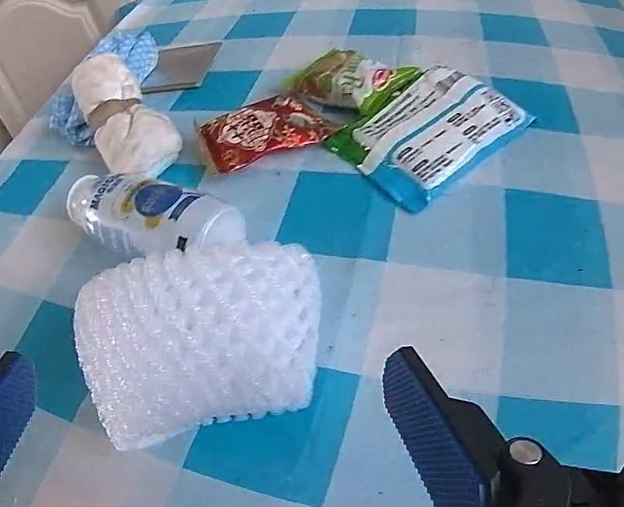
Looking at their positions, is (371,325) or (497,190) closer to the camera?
(371,325)

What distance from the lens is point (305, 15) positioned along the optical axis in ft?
1.307

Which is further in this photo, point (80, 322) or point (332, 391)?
point (332, 391)

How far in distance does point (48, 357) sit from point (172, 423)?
0.092 metres

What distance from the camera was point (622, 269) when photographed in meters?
0.196

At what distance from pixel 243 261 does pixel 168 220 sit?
56 mm

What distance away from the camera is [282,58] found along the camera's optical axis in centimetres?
35.0

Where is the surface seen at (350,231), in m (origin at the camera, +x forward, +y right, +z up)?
(0.233, 0.019, 0.011)

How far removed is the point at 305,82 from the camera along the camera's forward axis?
0.296 m

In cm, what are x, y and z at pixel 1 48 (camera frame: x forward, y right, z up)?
(59.8, -49.2, 33.8)

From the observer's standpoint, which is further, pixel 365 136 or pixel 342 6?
pixel 342 6

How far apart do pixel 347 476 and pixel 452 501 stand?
90mm

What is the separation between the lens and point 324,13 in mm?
396

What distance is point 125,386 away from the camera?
0.495 ft

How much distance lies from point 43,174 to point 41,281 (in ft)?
0.355

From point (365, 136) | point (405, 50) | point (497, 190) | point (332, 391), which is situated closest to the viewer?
point (332, 391)

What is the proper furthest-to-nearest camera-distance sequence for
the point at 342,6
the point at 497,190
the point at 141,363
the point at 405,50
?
the point at 342,6 → the point at 405,50 → the point at 497,190 → the point at 141,363

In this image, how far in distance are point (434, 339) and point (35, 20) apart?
69.3cm

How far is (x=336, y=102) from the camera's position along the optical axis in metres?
0.286

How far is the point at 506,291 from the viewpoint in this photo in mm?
201

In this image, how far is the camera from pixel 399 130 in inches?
9.96

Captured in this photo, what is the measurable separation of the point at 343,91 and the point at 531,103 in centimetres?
12.7

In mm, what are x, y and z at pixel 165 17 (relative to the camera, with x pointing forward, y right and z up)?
(455, -151, 260)
